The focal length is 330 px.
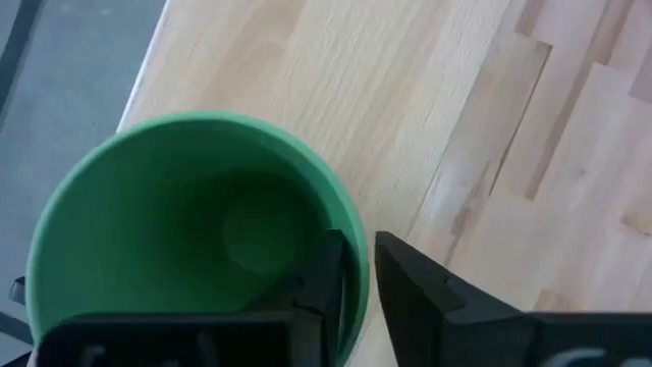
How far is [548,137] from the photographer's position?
35.2 centimetres

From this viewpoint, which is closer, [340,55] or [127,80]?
[340,55]

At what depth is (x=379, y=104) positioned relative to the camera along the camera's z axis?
0.348 m

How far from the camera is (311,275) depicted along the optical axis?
0.073 metres

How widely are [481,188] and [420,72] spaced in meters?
0.139

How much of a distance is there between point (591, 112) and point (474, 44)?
5.73 inches

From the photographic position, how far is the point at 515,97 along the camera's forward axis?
355 millimetres

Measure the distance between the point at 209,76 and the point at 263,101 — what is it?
6.2 cm

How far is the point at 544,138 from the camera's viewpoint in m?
0.352

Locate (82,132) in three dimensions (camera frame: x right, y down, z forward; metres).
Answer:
(-0.974, -0.220, 1.287)

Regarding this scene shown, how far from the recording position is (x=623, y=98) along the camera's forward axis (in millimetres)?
347

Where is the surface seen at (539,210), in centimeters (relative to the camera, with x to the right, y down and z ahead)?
(22.6, 2.4, 35.1)

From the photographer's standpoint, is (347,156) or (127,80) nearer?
(347,156)

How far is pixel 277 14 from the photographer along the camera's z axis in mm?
348

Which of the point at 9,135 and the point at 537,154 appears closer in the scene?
the point at 537,154

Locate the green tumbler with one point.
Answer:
(195,234)

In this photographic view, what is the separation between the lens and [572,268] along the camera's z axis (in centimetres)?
35.0

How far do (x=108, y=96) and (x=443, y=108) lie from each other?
1382mm
